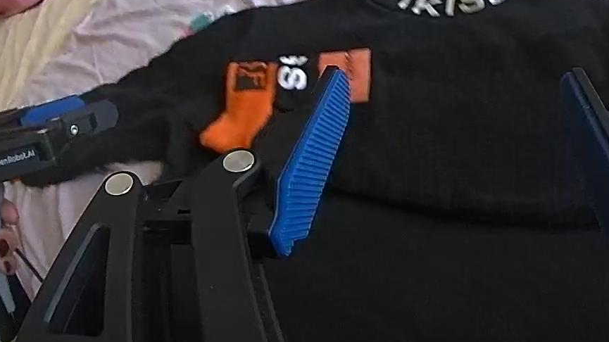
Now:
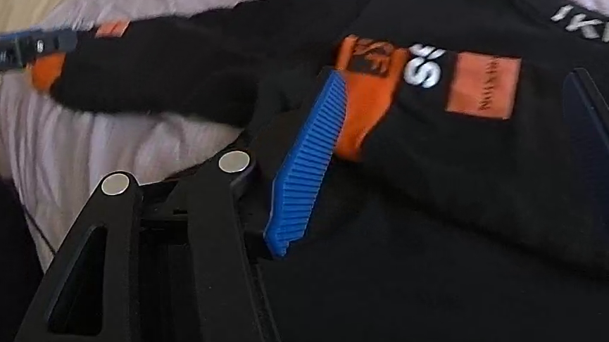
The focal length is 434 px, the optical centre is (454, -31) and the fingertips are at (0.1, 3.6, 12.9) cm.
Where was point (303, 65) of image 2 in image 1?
[202, 96]
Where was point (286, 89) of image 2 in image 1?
[191, 120]
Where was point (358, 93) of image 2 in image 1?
[246, 107]
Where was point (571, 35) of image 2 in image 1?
[417, 17]
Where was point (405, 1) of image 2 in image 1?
[275, 22]
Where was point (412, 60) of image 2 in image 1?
[281, 70]
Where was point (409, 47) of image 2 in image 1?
[278, 59]
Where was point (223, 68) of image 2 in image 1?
[142, 116]
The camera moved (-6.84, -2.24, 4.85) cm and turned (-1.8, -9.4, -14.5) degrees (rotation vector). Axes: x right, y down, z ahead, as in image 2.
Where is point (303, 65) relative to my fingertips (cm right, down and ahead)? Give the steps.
Match in image 1: (202, 96)
Lens distortion: too large to triangulate
Estimated depth ≈ 29.6 cm
Right of the camera ≈ -10.9 cm
Down from the camera ≈ 7.0 cm
From the fingertips = (right, down, depth) - fingertips = (-10.9, 7.0, 29.6) - (0.1, 3.6, 12.9) = (-11.0, 3.4, 16.7) cm
Between the fingers? no
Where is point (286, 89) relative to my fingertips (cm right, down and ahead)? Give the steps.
Match in image 1: (191, 120)
Lens distortion: too large to triangulate
Estimated depth ≈ 27.2 cm
Right of the camera ≈ -11.5 cm
Down from the camera ≈ 8.2 cm
From the fingertips = (right, down, depth) - fingertips = (-11.5, 8.2, 27.2) - (0.1, 3.6, 12.9) = (-11.6, 4.6, 14.3) cm
Between the fingers? no
